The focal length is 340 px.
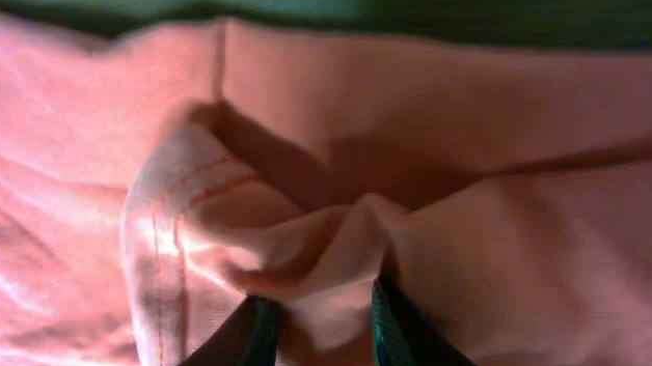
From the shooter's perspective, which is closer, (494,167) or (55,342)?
(494,167)

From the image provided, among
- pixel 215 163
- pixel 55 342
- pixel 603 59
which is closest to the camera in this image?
pixel 603 59

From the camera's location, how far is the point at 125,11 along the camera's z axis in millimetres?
85

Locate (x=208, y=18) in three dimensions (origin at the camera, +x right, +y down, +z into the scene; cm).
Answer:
(-2.8, -4.0, 8.0)

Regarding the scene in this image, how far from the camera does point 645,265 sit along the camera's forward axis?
76 millimetres

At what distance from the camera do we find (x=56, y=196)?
109 mm

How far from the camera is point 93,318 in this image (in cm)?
12.6

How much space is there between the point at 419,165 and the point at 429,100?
0.016 metres

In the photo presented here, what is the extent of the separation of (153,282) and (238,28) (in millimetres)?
78

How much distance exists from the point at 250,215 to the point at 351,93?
0.040 m

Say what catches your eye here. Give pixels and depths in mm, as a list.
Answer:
- T-shirt (481, 142): 77 mm

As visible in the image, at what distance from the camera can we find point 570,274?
0.266 feet

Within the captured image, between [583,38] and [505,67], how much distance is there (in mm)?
15

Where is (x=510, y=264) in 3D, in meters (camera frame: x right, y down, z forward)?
(0.045, 0.020, 0.082)

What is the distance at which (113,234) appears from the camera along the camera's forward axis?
11.1cm

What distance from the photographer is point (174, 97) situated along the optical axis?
0.087 metres

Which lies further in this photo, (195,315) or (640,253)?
(195,315)

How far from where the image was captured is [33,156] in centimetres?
10.3
